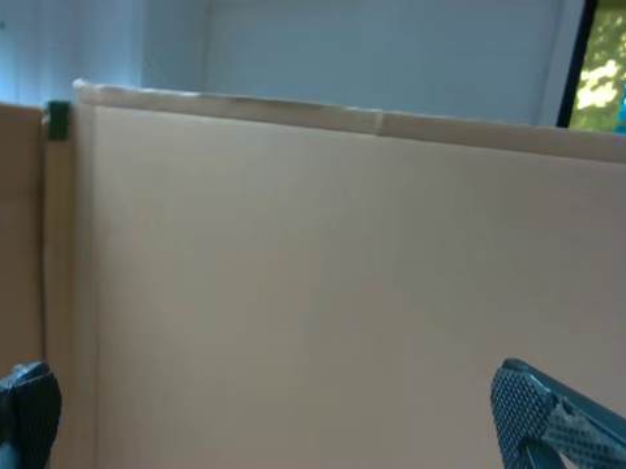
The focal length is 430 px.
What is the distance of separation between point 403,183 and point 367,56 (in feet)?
5.61

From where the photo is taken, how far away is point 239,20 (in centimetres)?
225.5

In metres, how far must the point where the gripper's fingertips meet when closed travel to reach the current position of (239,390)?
0.67

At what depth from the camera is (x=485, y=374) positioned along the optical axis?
0.60 meters

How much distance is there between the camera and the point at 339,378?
2.159 feet

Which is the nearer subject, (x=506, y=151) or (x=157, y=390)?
(x=506, y=151)

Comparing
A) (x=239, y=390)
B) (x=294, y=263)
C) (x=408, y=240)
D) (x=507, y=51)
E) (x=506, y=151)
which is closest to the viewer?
(x=506, y=151)

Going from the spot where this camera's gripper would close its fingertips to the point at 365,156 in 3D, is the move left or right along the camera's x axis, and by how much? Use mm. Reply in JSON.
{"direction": "right", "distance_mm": 81}

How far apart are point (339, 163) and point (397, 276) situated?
0.592 feet

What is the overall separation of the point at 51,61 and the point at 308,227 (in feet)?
6.82

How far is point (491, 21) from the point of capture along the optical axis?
192.2 centimetres

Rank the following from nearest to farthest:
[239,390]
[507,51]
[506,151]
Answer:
[506,151], [239,390], [507,51]

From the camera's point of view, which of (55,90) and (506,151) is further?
(55,90)

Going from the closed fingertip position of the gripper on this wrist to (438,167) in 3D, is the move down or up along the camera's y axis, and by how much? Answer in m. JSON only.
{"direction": "up", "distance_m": 0.123}

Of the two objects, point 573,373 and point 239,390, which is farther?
point 239,390

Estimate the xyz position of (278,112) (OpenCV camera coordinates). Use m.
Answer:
(-0.052, -0.179, 0.619)

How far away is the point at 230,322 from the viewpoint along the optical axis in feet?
2.29

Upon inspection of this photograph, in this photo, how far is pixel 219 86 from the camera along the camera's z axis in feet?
7.83

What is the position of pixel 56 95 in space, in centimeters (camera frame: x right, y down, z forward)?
(-132.3, -71.8, 207.2)

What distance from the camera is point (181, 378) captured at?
0.74m

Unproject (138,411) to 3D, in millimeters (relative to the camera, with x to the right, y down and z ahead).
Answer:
(-337, 342, 790)

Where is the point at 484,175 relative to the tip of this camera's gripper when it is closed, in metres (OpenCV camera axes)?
(0.228, -0.110, 0.469)

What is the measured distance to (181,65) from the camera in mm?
2257

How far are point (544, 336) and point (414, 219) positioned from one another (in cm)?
22.6

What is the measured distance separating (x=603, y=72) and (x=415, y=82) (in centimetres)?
79.0

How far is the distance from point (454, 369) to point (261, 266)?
317 millimetres

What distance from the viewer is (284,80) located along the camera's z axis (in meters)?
2.24
